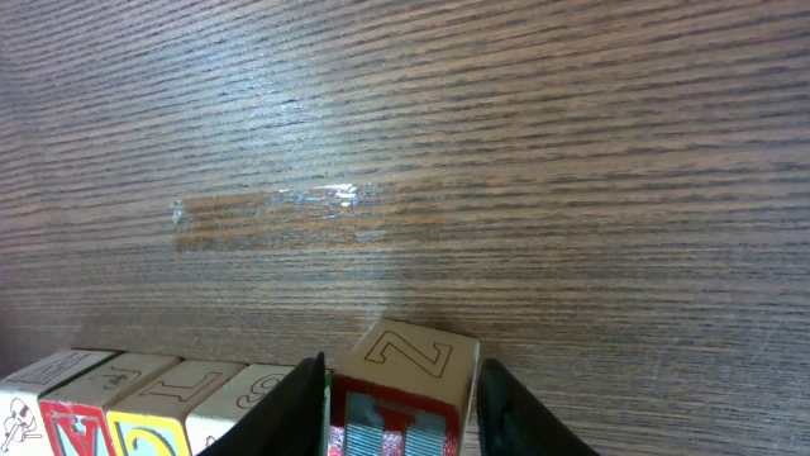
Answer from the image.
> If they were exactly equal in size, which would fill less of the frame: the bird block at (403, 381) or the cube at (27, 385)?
the cube
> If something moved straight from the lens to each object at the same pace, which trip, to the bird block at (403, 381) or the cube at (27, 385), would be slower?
the cube
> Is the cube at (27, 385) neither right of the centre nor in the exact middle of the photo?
yes
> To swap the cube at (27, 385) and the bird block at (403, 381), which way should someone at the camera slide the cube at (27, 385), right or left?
right
